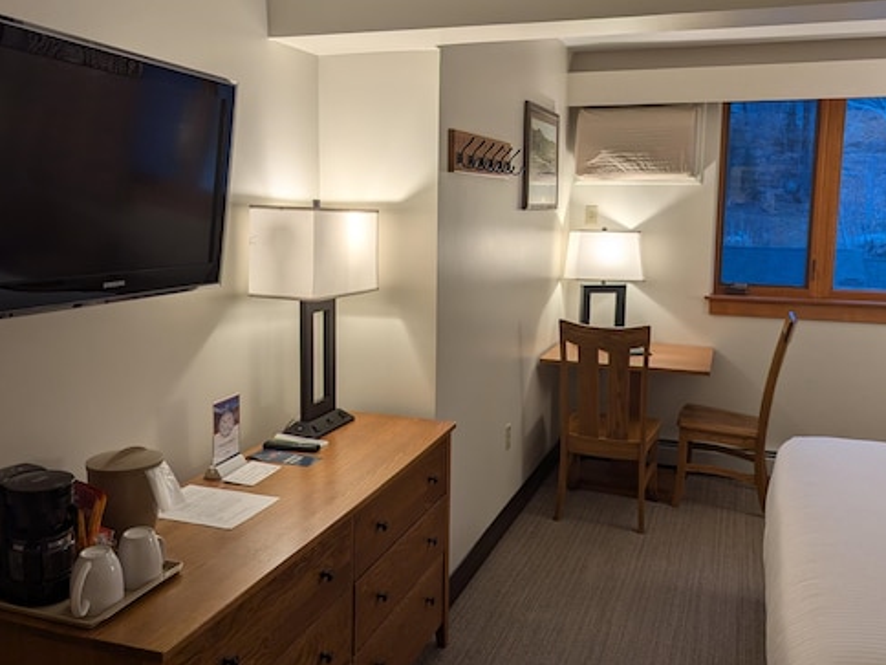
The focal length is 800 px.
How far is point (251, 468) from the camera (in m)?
2.23
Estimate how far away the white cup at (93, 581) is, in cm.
146.7
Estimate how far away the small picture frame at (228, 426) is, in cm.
222.3
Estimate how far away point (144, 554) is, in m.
1.56
